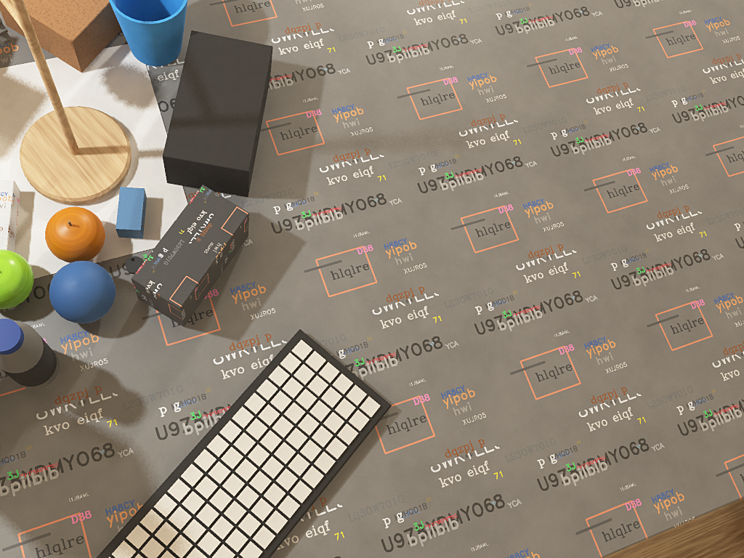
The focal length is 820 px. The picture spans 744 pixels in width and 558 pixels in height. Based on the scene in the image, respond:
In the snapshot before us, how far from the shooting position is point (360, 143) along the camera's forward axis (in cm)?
99.1

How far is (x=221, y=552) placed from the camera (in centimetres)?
80.1

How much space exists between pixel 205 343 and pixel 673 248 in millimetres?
580

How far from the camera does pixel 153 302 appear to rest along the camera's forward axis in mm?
860

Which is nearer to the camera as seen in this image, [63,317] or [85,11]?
[63,317]

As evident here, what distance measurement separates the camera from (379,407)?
876mm

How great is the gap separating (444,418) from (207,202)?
34.7 centimetres

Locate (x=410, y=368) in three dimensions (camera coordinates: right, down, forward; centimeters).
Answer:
(4.3, 9.9, 91.0)

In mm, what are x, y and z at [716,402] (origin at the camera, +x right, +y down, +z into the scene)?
(404, 145, 956)

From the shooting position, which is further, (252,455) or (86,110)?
(86,110)

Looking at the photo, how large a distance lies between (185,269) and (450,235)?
0.318 meters

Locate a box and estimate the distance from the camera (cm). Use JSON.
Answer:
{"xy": [218, 114], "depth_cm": 89.6}

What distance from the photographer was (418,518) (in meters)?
0.859

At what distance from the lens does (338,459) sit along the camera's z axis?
2.793 ft

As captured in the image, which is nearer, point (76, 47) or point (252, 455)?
point (252, 455)

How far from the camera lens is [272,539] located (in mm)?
815

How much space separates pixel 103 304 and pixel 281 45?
0.401 meters

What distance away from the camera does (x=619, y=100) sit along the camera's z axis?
3.520 feet
